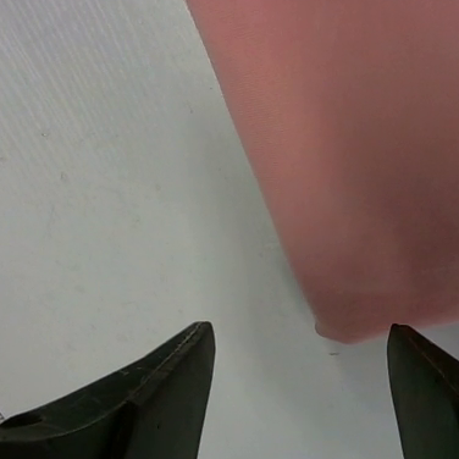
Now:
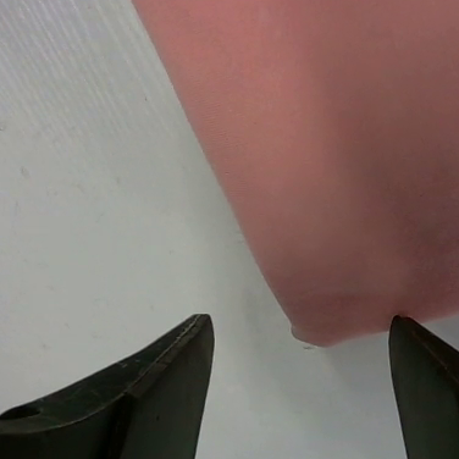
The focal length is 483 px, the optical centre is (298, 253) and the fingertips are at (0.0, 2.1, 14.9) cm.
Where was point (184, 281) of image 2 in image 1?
[216, 286]
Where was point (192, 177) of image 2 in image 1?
[231, 185]
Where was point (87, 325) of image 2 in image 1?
[113, 327]
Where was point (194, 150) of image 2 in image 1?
[235, 159]
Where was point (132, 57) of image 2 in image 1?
[181, 71]
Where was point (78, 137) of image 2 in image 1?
[121, 144]
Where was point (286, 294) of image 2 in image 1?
[313, 292]
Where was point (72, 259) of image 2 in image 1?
[104, 262]
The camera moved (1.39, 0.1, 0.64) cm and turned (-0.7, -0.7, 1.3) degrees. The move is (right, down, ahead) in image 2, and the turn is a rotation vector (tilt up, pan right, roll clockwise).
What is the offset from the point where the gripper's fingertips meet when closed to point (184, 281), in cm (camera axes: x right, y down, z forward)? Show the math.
Same point in image 1: (216, 286)
Lens distortion: small
Corrected for the turn = (216, 286) rotated by (0.7, 0.7, -1.3) degrees = (223, 282)
Disparity in x = 223 − 184 = 39 px
Pixels from centre = 223 − 298 = -75 px
Depth = (focal length × move right − pixels from centre × move ahead) / disparity = (483 × 1.39 − (-75) × 0.64) / 39 = (671.37 − (-48)) / 39 = 719.37 / 39 = 18.4 cm
Right of the camera = (x − centre x) × depth / focal length = (184 − 298) × 18.4 / 483 = -4.3 cm
Down from the camera = (y − centre y) × depth / focal length = (281 − 253) × 18.4 / 483 = 1.1 cm
Offset = (right, down, depth) − fingertips = (-4.3, 1.1, 18.4) − (0.0, 2.1, 14.9) = (-4.3, -1.0, 3.5) cm
Is that point where the fingertips would close? no
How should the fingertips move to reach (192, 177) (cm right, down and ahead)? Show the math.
Same point in image 1: (231, 185)
Lens distortion: small
Corrected for the turn = (231, 185) rotated by (0.7, 0.7, -1.3) degrees = (235, 181)
Disparity in x = 235 − 192 = 43 px
Pixels from centre = 235 − 298 = -63 px
Depth = (focal length × move right − pixels from centre × move ahead) / disparity = (483 × 1.39 − (-63) × 0.64) / 43 = (671.37 − (-40.32)) / 43 = 711.69 / 43 = 16.6 cm
Right of the camera = (x − centre x) × depth / focal length = (192 − 298) × 16.6 / 483 = -3.6 cm
Down from the camera = (y − centre y) × depth / focal length = (177 − 253) × 16.6 / 483 = -2.6 cm
Offset = (right, down, depth) − fingertips = (-3.6, -2.6, 16.6) − (0.0, 2.1, 14.9) = (-3.6, -4.7, 1.7) cm
Is that point where the fingertips would close? no
